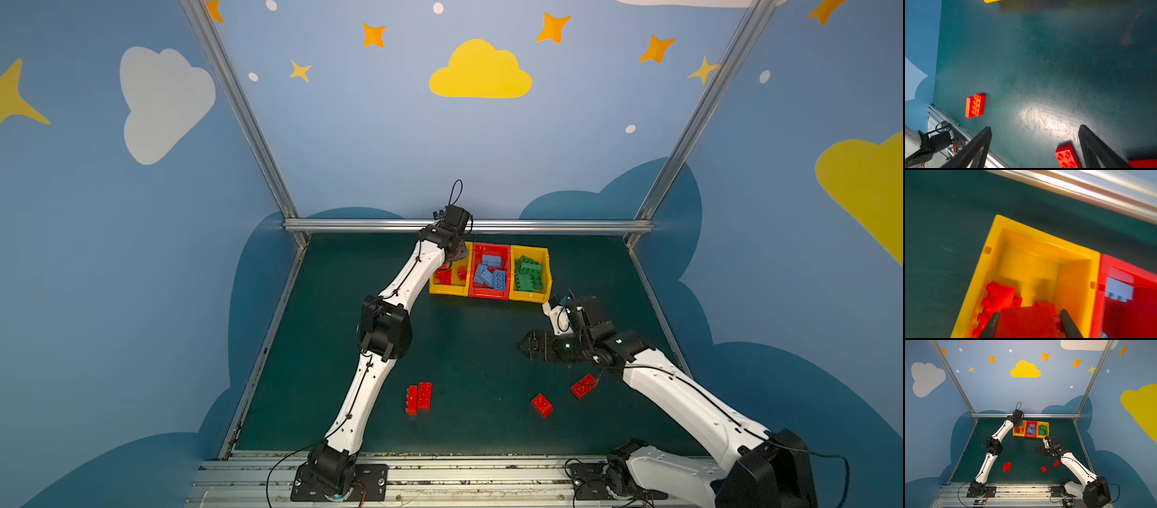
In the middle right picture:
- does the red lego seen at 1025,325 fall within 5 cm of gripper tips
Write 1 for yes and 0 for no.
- 1
